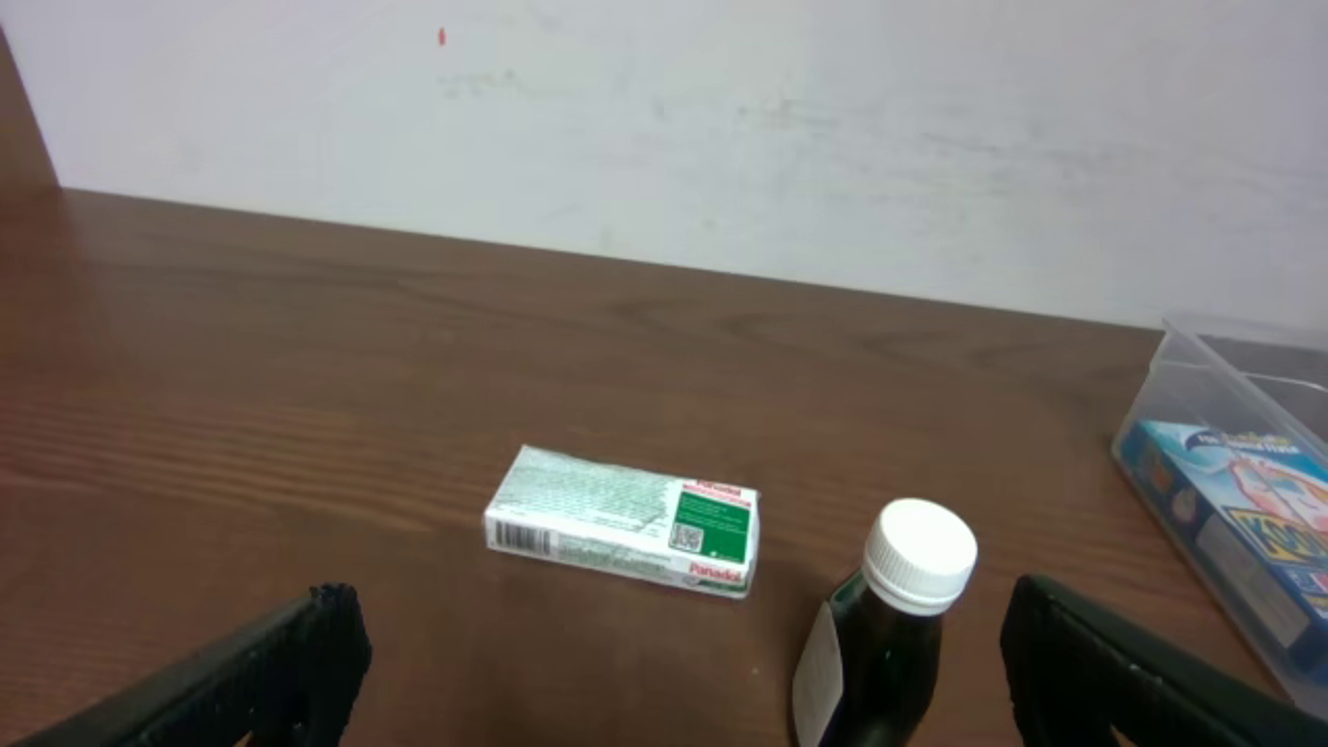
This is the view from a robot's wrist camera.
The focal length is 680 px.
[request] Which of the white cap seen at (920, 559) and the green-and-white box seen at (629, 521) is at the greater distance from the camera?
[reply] the green-and-white box
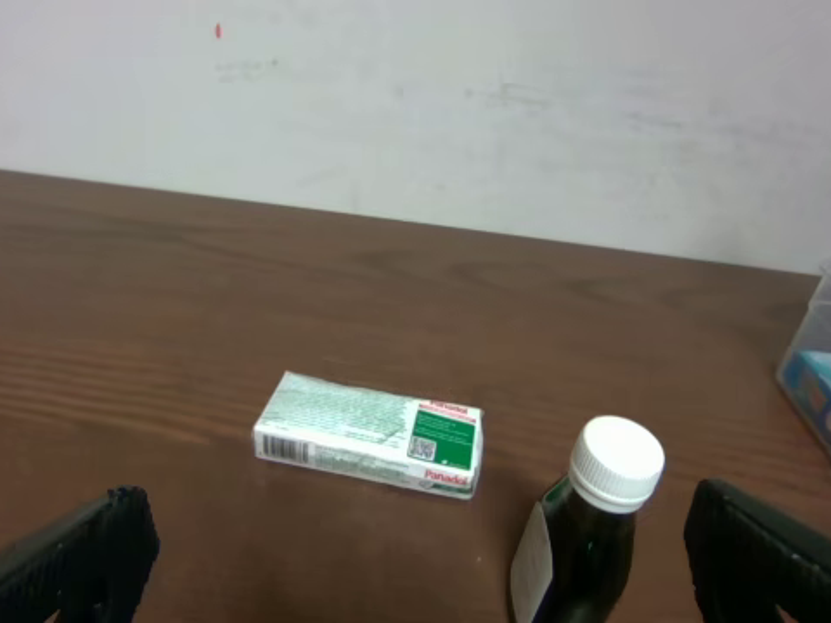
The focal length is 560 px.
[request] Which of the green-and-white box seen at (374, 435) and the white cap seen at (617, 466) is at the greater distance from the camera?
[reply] the green-and-white box
